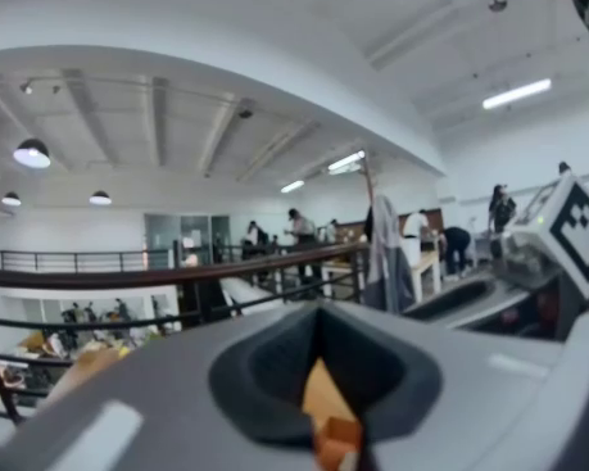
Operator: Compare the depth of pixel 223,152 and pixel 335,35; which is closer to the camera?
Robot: pixel 335,35
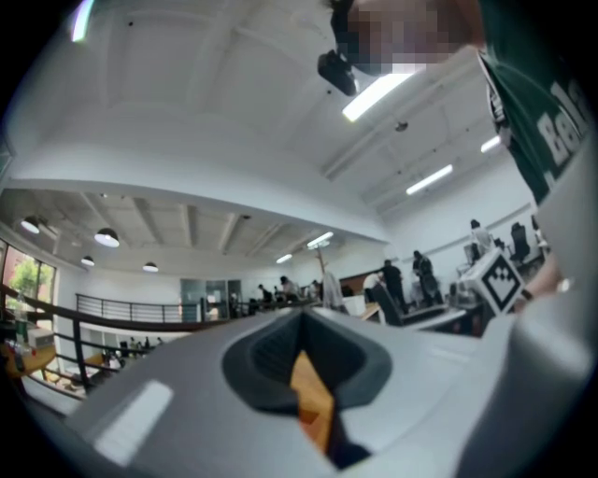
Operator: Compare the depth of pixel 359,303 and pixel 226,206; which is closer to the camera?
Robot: pixel 226,206
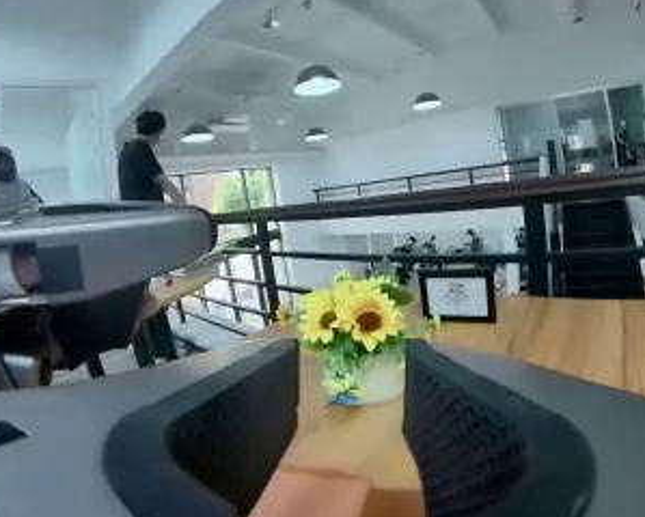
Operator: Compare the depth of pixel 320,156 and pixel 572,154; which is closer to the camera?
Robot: pixel 572,154
